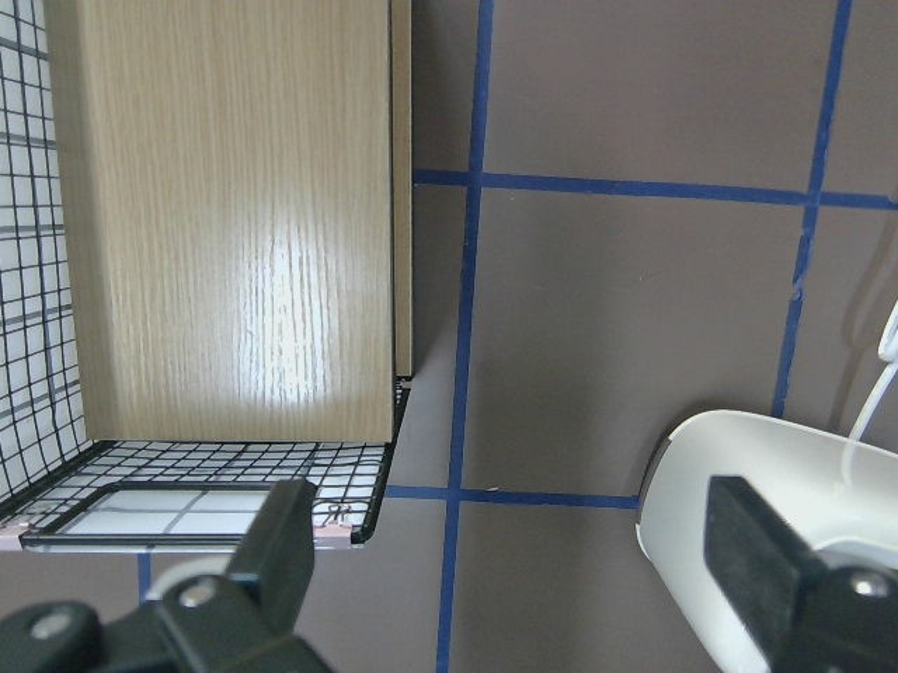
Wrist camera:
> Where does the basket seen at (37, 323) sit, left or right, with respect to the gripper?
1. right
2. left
2
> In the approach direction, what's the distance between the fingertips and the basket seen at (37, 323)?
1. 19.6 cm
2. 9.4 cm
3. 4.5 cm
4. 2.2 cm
1
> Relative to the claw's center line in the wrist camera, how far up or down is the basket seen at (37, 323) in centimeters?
Up by 0.4 cm
